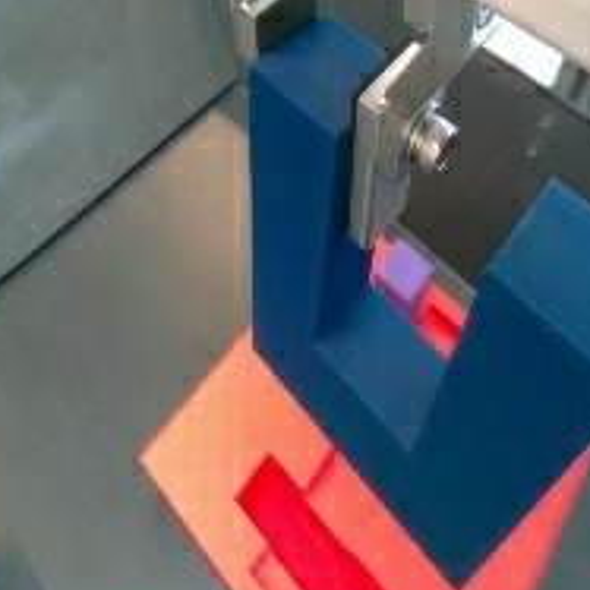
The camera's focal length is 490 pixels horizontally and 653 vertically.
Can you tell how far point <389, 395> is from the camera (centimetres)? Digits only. 15.8
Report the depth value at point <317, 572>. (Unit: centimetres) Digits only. 34.2
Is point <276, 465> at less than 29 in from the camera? yes
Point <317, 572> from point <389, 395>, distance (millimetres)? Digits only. 219
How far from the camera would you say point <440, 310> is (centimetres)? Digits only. 39.0
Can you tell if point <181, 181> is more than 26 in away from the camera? no
